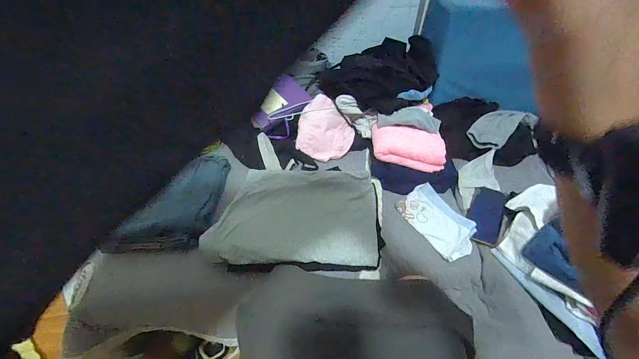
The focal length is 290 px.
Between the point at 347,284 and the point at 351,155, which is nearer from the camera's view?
the point at 347,284

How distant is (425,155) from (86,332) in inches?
33.45

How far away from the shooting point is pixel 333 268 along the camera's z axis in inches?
23.27

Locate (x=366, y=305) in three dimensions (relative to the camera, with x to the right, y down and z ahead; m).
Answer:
(0.085, 0.229, 0.526)

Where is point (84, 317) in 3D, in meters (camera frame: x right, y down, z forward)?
(-0.491, 0.288, 0.606)

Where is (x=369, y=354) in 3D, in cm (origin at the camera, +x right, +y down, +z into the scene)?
(8.1, 28.7, 47.3)

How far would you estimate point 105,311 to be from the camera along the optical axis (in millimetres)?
621

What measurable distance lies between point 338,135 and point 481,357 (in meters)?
0.616

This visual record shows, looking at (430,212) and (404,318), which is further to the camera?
(430,212)

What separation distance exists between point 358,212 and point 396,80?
422mm

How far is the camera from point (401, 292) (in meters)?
0.536

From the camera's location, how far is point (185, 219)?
0.618 m

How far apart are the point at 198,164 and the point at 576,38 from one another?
0.728 m

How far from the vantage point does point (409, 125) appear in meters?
0.749

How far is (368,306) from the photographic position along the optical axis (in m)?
0.524

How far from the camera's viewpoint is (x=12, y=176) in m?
0.465

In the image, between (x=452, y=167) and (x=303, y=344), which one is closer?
(x=303, y=344)

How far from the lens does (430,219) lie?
682 mm

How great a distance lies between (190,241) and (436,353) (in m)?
0.508

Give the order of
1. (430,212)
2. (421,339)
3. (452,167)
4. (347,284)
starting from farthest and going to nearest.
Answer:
(452,167)
(430,212)
(347,284)
(421,339)

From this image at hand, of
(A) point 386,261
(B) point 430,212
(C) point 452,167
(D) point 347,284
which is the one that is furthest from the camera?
(C) point 452,167

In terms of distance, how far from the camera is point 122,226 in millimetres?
591

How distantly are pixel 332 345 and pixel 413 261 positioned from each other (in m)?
0.254
